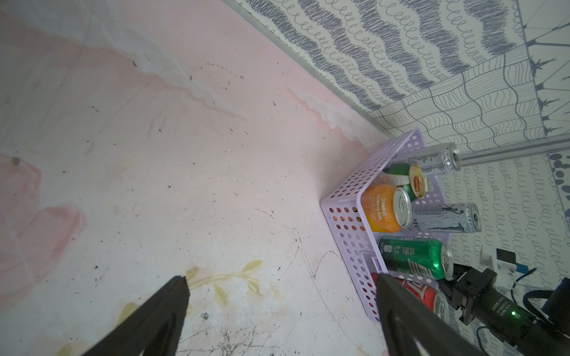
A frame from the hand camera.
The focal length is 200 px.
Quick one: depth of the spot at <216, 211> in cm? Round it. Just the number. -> 24
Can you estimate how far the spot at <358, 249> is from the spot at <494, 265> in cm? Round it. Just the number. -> 53
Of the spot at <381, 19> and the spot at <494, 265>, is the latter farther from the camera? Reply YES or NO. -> YES
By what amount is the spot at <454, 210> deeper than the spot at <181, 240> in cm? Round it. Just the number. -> 13
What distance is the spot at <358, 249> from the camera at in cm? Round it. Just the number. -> 32
